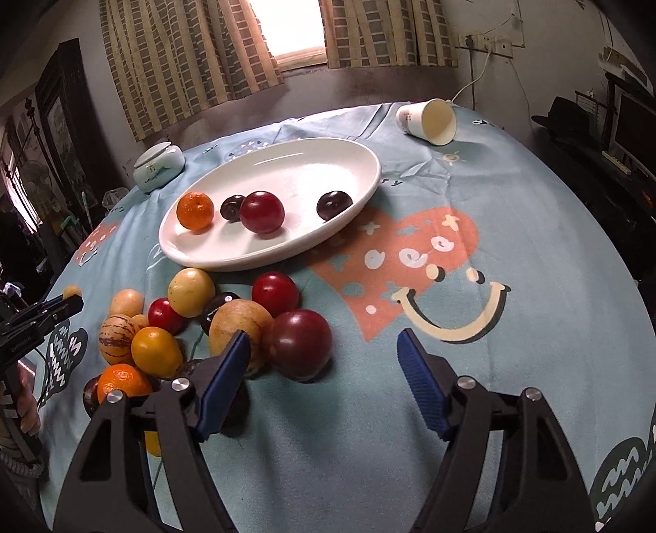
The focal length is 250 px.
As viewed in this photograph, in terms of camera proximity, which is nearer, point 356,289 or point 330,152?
point 356,289

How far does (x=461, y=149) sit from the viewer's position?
28.3 centimetres

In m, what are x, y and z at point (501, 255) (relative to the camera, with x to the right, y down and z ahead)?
(0.133, -0.010, 0.156)

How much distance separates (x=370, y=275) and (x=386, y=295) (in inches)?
0.87

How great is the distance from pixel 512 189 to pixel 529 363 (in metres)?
0.186

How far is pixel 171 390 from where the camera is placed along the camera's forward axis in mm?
63

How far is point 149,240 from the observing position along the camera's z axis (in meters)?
0.304

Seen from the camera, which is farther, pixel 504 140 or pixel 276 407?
pixel 504 140

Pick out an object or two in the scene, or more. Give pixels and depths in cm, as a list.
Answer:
- tan fruit (238, 315): 12.3 cm
- paper cup (429, 121): 29.3 cm
- big dark-red plum (301, 343): 12.0 cm

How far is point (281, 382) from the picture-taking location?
0.137m

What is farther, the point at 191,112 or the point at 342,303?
the point at 191,112

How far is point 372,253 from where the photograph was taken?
192 mm

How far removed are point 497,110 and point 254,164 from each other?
3.457 ft

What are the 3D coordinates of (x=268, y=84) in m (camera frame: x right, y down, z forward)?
(-0.225, -0.732, 0.792)

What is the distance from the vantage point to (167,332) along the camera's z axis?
15.6 centimetres

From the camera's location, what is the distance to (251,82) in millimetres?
750

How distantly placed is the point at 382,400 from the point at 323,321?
5.4cm

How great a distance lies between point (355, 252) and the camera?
197mm
